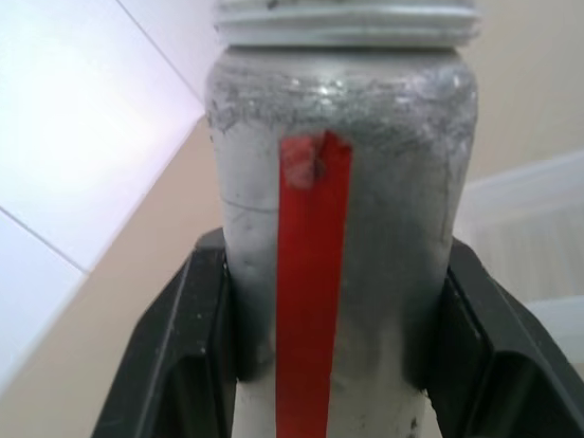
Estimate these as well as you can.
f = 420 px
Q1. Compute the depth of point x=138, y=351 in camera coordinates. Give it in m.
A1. 0.061 metres

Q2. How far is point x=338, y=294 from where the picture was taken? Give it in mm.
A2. 63 millimetres

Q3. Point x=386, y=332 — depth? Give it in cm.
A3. 6.8 centimetres

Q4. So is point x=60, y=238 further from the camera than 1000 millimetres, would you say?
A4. Nope

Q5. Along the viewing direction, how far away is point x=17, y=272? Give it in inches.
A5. 23.6 inches

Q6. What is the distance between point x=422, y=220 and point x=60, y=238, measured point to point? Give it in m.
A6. 0.711 metres

